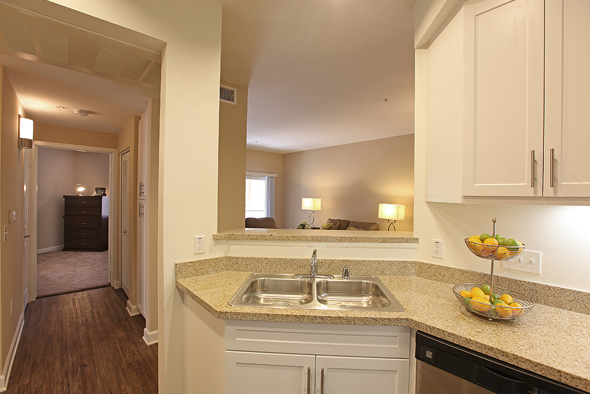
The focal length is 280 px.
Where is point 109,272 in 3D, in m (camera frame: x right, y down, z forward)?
(-2.87, 1.16, 4.39)

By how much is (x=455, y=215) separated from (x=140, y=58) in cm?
204

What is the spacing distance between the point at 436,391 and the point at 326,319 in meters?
0.49

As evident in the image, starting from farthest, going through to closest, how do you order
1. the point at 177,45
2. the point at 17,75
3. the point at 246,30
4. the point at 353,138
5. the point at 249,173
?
the point at 249,173
the point at 353,138
the point at 17,75
the point at 246,30
the point at 177,45

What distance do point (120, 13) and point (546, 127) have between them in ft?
6.33

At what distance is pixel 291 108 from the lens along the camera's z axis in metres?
3.72

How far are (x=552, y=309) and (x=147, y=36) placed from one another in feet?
7.75

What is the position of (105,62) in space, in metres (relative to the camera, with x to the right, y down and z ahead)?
(-1.14, -0.81, 1.71)

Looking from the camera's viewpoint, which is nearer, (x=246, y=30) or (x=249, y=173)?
(x=246, y=30)

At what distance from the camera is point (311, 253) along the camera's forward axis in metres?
1.80

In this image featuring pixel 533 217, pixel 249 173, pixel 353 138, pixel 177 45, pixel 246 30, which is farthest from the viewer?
pixel 249 173

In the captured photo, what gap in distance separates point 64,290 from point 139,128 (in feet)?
8.86

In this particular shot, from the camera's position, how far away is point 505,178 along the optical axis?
113cm

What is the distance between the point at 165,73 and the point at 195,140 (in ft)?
1.27

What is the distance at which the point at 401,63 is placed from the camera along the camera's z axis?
2387mm

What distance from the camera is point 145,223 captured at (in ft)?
9.87

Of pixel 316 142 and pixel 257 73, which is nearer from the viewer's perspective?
pixel 257 73

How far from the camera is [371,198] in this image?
5761 millimetres

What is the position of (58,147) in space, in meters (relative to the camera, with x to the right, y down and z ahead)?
(-3.26, -0.68, 3.92)

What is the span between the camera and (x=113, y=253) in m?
4.23

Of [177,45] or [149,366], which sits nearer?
[177,45]

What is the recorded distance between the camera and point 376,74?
261 cm

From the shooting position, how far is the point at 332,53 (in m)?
2.23
